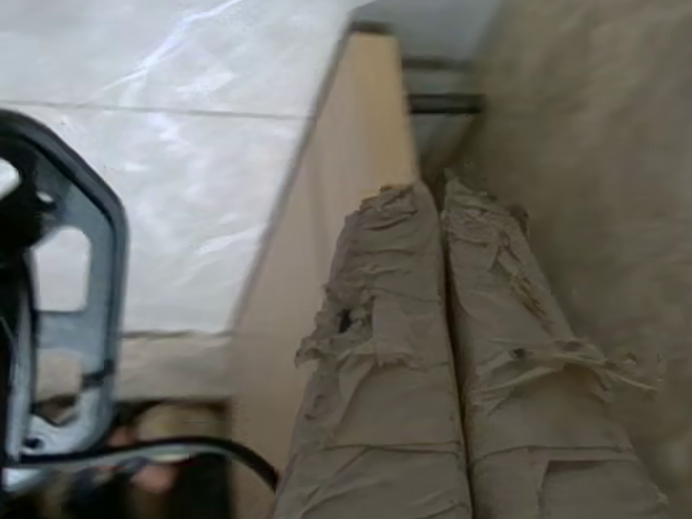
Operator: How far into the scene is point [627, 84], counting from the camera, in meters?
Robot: approximately 0.555m
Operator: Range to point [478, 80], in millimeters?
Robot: approximately 780mm
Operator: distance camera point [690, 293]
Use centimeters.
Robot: approximately 48.1cm
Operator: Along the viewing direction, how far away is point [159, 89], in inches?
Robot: approximately 29.5in
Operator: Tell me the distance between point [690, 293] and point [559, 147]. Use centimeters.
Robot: approximately 18.7cm
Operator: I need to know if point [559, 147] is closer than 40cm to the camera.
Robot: no
